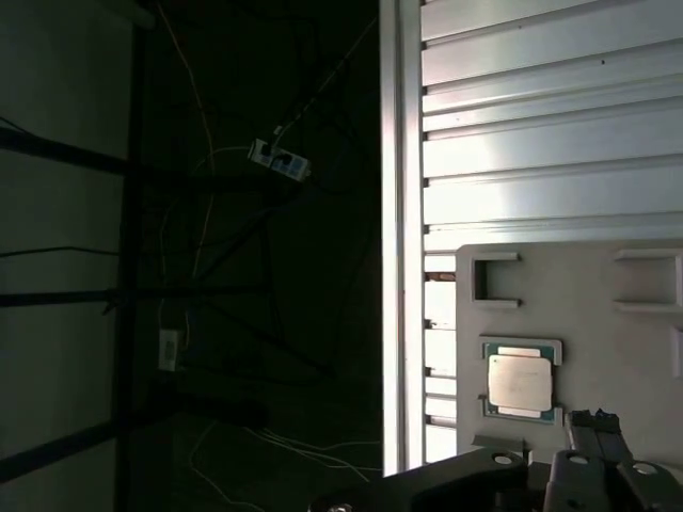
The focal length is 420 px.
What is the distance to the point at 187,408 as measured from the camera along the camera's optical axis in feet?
4.450

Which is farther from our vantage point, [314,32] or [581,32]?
[314,32]

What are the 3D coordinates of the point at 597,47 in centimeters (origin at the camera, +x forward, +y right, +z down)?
(28.5, 17.5, -14.8)

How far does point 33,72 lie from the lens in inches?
51.77

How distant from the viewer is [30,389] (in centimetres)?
130.9

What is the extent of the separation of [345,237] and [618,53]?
3.163 ft

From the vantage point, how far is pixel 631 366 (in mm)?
264

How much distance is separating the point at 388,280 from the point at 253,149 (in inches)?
45.13

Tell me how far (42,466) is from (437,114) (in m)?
1.575

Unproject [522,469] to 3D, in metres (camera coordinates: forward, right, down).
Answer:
(0.100, 0.044, 0.049)

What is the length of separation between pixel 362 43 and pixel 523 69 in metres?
1.098

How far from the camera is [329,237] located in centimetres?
124.5

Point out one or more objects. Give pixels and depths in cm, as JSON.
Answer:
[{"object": "grey tray", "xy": [598, 298], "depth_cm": 27.3}, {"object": "cpu", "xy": [520, 381], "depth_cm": 27.2}]

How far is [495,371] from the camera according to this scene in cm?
28.0

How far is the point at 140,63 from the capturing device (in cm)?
157.5

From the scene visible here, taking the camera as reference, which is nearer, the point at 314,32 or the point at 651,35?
the point at 651,35

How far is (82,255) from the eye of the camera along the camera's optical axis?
1478 millimetres

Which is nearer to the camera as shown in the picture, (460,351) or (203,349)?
(460,351)
